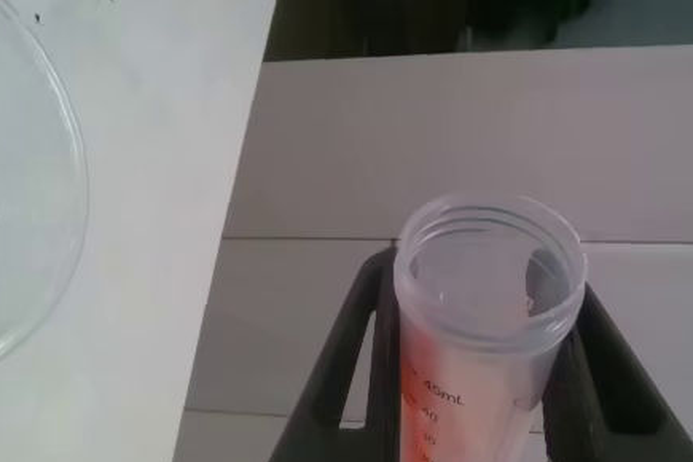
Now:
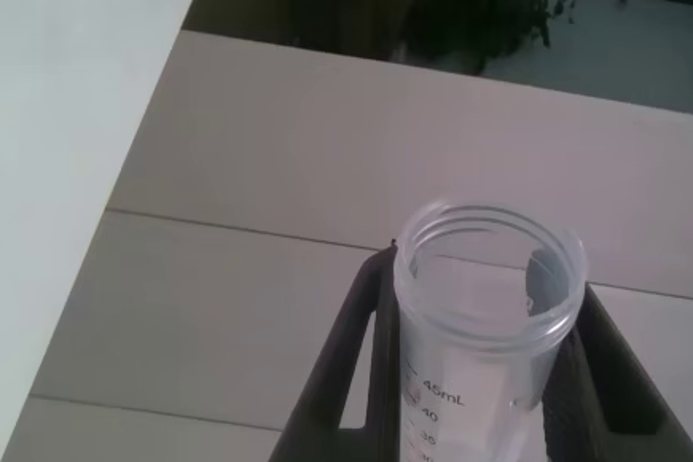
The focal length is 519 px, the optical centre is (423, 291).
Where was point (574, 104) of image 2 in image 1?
[654, 56]
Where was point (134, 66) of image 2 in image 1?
[225, 113]
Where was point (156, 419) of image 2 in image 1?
[285, 420]
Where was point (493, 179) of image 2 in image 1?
[575, 150]
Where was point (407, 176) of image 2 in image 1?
[487, 161]
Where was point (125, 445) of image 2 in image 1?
[262, 445]
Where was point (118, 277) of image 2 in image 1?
[237, 296]
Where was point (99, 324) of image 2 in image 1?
[227, 339]
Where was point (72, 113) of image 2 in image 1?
[182, 166]
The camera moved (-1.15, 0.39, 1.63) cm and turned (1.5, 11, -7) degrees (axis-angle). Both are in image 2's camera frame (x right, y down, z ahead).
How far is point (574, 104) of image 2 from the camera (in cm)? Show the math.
In image 1: (654, 56)
Lens distortion: small
Corrected for the turn = (654, 56) rotated by (-1.5, -11, 7) degrees = (565, 109)
Parallax in x = 565 − 574 = -9 px, too small to triangulate
Depth by eye ≈ 114.4 cm
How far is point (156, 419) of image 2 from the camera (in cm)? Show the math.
In image 1: (285, 420)
Lens distortion: small
Corrected for the turn = (285, 420) rotated by (-1.5, -11, 7) degrees = (153, 419)
Parallax in x = 153 − 156 = -3 px, too small to triangulate
Depth by eye ≈ 94.1 cm
